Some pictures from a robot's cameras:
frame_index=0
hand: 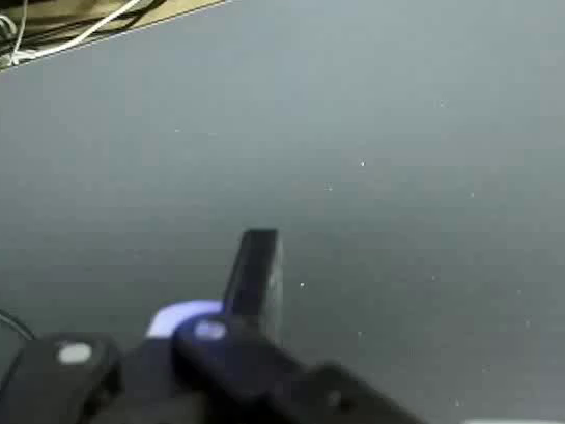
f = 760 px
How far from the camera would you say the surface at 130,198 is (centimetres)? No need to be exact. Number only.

54

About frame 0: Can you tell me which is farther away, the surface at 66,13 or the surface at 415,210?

surface at 66,13

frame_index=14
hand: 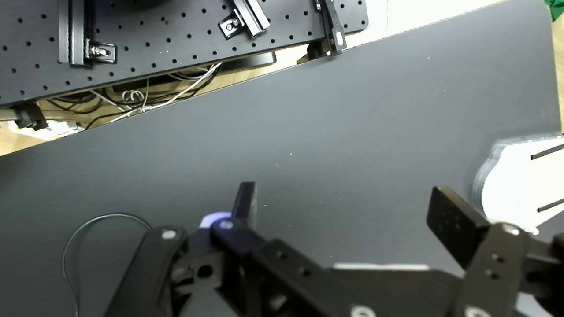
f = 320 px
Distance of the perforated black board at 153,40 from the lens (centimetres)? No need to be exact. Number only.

47

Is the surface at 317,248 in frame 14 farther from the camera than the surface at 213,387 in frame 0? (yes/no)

yes

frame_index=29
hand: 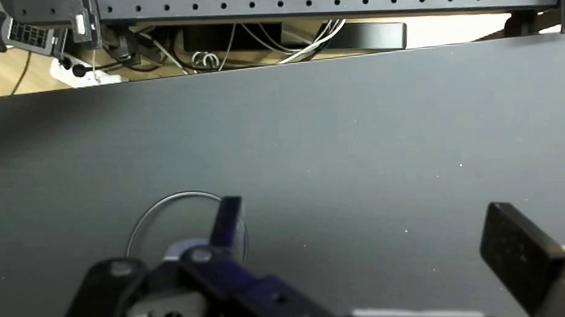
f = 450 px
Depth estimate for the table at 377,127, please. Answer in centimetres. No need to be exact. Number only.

52

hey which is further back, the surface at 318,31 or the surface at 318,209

surface at 318,31

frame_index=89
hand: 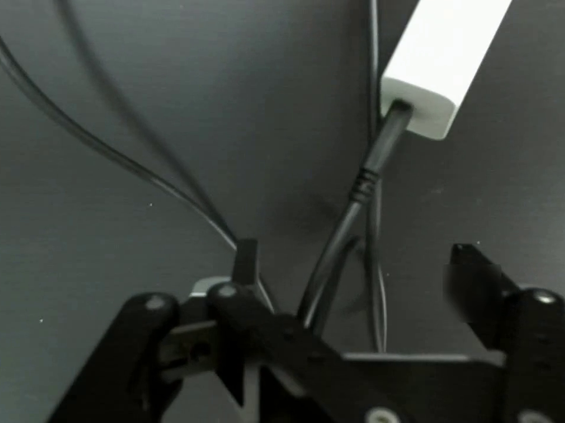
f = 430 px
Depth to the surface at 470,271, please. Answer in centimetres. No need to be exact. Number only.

15

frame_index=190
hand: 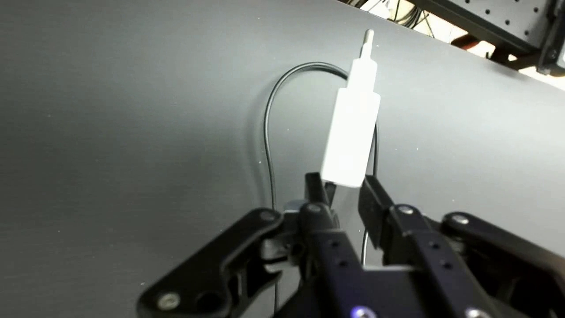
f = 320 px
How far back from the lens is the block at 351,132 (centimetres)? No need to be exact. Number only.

17

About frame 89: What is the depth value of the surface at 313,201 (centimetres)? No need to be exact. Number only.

22

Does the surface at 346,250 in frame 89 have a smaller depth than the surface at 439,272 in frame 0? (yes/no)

yes

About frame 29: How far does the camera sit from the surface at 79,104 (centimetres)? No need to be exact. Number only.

51

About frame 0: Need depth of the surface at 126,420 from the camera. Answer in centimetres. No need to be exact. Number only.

11

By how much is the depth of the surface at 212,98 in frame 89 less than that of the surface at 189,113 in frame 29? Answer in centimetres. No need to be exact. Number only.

32

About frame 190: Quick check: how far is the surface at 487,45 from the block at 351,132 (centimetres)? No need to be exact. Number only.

42

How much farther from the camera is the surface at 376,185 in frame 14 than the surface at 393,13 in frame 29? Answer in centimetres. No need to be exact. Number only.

10

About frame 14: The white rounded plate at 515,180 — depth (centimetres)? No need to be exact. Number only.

61

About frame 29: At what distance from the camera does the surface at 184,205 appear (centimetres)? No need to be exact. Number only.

53

